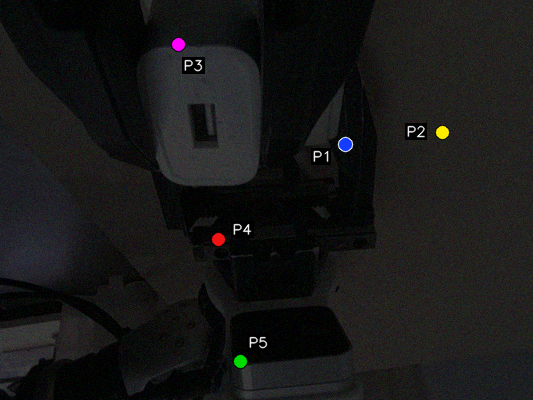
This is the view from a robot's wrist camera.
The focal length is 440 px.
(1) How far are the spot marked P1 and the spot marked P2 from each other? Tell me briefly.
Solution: Around 8.8 cm.
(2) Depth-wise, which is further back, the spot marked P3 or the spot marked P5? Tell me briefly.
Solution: Farther: the spot marked P5
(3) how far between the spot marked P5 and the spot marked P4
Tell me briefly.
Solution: Estimated: 5.4 cm.
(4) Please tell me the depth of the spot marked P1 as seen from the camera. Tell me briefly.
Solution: Roughly 16.5 cm from the viewpoint.
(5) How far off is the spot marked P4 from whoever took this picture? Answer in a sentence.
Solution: Its depth is about 18.1 cm.
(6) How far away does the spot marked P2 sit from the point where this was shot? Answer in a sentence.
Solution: The camera is 22.6 cm from the spot marked P2.
